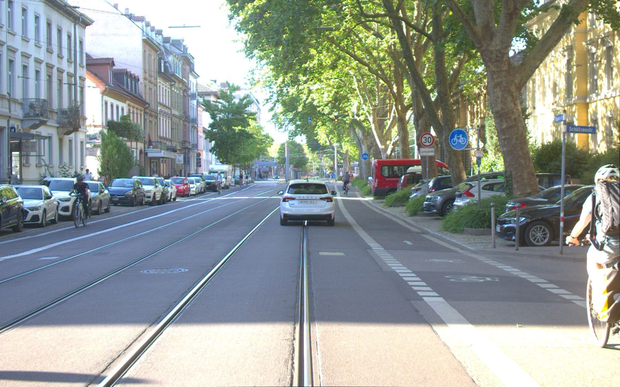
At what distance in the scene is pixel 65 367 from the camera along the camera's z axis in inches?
352

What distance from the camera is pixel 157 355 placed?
950 centimetres

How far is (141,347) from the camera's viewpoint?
9959 millimetres

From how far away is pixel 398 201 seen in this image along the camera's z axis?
56288mm

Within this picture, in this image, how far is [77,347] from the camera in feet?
32.6

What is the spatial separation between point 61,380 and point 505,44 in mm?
24955

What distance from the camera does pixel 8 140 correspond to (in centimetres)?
5591

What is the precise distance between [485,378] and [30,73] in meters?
54.4

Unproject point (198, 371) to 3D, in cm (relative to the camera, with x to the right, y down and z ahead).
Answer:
(-87, 143, 879)

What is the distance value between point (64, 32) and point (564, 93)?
109ft

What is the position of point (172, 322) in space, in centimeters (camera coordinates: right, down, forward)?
(-141, 137, 1148)

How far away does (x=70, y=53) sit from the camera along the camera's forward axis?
231ft

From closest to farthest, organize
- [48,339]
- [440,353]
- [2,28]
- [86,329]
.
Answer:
[440,353] < [48,339] < [86,329] < [2,28]

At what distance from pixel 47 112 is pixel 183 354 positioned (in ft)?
173

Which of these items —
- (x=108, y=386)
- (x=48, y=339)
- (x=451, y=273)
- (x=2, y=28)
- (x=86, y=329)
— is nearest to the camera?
(x=108, y=386)

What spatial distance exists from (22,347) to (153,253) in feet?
41.8

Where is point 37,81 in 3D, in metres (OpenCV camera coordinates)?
(-15.03, -6.00, 61.60)

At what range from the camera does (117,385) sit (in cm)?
817

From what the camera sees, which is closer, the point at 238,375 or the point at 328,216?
the point at 238,375

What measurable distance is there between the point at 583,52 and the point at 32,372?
6102cm

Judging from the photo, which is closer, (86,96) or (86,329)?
(86,329)

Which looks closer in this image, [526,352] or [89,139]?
[526,352]

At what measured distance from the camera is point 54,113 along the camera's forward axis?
6129 cm
